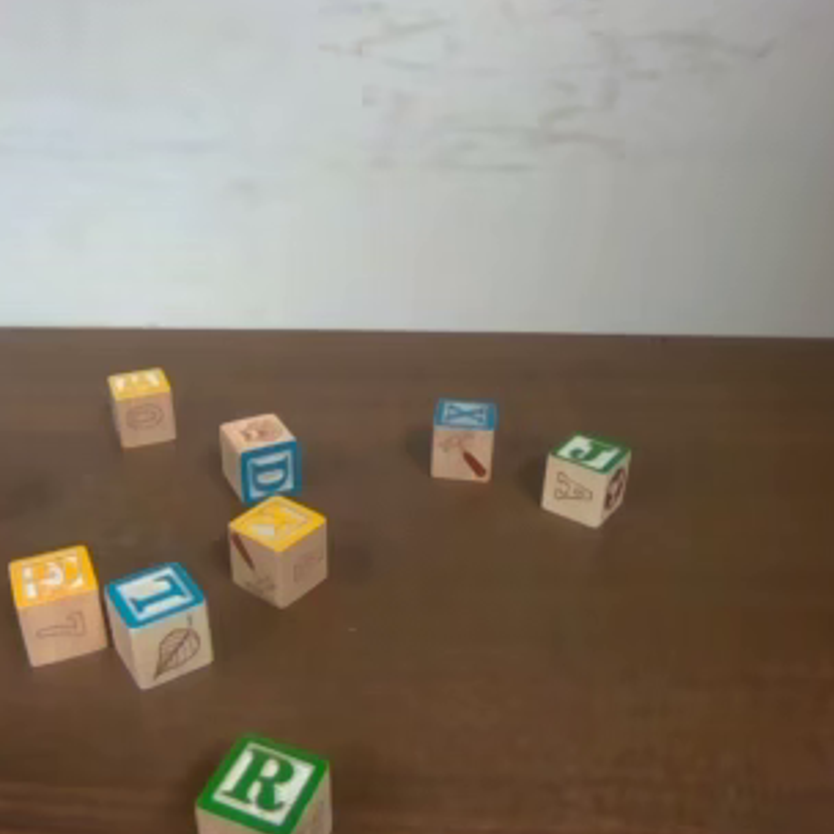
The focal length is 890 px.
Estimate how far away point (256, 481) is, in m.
0.43
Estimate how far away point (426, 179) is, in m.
0.57
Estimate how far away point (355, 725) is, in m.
0.32
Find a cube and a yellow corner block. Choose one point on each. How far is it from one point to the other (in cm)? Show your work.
Cube: at (272, 533), depth ≈ 36.7 cm
Yellow corner block: at (48, 577), depth ≈ 34.2 cm
Difference in the image plane ≈ 8.6 cm
Depth difference = 36.7 − 34.2 = 2.5 cm
Straight-line distance = √(difference in the image plane² + depth difference²) = √(8.6² + 2.5²) = 9.0 cm
